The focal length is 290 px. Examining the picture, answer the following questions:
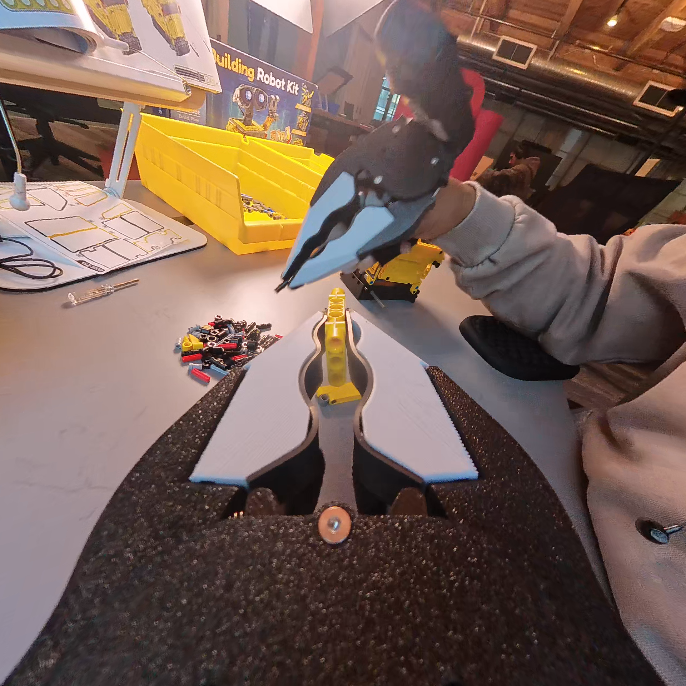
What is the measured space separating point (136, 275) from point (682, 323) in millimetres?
576

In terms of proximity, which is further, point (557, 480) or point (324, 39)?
point (324, 39)

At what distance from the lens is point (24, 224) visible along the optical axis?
28.0cm

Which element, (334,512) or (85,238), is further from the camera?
(85,238)

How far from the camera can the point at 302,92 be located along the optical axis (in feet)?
2.053

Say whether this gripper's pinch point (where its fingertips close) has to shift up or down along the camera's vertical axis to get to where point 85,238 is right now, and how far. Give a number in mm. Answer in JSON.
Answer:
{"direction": "up", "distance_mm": 97}

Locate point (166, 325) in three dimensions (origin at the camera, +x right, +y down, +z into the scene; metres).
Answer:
(-0.163, -0.016, 0.267)

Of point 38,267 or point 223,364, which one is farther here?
point 38,267

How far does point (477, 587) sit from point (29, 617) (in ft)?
0.602

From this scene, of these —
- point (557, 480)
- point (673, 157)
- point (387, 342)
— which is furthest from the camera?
point (673, 157)

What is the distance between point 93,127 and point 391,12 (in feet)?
11.922

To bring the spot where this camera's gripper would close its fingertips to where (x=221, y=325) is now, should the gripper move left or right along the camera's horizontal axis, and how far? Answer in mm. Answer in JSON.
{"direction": "left", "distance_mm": 118}

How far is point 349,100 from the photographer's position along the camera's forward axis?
3171 millimetres

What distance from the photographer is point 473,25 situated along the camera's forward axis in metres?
4.706

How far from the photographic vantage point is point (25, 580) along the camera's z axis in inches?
4.95

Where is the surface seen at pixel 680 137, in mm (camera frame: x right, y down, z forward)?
(4932, -3010, 4206)

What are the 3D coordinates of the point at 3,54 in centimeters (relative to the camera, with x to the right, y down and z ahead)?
(-21.5, -18.3, 18.2)

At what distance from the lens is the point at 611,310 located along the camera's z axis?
0.331m

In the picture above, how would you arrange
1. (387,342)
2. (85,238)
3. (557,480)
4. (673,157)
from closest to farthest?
(387,342), (557,480), (85,238), (673,157)

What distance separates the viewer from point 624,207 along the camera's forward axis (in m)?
0.923

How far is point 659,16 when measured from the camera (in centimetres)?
346.3

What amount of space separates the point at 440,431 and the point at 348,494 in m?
0.149

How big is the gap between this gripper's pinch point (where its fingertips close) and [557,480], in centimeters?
26.7

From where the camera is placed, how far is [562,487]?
25.8 cm

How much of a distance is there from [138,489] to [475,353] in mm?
407

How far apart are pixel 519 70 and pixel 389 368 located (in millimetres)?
7116

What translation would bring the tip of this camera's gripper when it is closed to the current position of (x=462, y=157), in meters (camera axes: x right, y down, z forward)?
(0.389, -0.591, 0.784)
